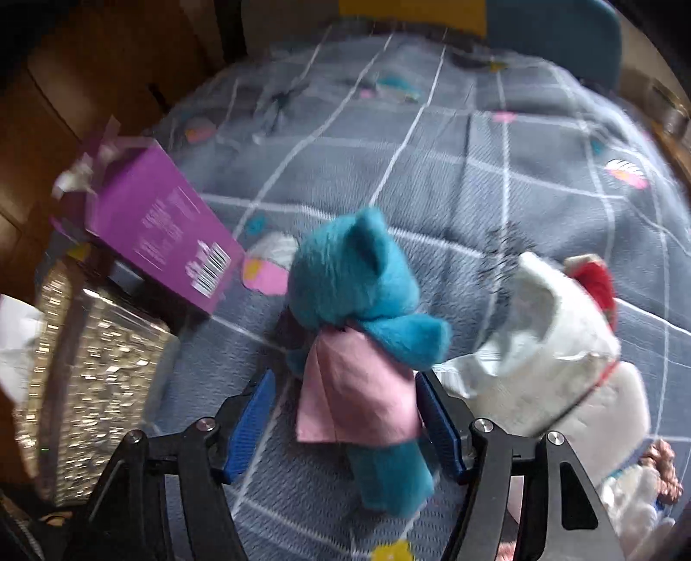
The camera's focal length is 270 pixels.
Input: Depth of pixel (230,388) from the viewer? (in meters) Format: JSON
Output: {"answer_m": 0.160}
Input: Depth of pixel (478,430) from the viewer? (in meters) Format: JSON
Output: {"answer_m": 0.068}
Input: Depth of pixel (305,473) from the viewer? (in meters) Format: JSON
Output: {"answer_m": 0.132}
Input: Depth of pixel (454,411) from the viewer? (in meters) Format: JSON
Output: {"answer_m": 0.079}
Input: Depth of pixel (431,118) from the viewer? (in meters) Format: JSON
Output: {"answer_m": 0.237}
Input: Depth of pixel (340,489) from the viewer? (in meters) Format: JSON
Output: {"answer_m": 0.126}
